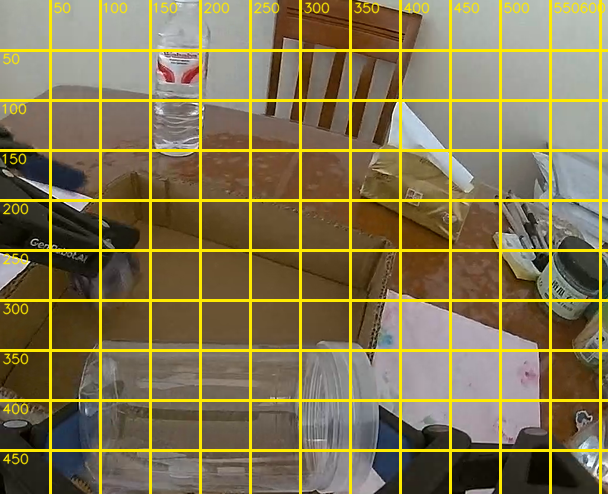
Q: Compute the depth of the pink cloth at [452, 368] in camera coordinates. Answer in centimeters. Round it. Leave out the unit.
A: 37
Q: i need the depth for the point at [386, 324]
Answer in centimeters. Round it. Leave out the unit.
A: 39
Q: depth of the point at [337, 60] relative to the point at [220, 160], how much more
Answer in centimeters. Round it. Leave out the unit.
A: 59
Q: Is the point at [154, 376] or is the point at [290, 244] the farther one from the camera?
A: point at [290, 244]
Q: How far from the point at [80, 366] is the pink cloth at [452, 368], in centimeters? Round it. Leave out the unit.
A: 31
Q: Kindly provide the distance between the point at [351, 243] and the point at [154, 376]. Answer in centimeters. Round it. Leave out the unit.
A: 29
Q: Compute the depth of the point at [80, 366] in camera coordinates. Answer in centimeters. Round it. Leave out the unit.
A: 29
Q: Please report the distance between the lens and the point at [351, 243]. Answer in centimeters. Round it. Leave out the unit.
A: 38
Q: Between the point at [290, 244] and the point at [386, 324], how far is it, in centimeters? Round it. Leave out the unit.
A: 11
